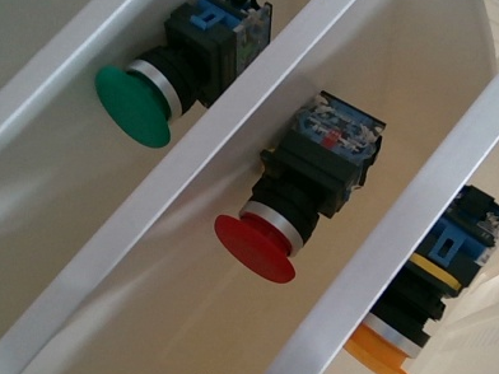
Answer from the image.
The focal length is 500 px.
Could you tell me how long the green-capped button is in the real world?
38 mm
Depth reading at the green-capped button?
199 mm
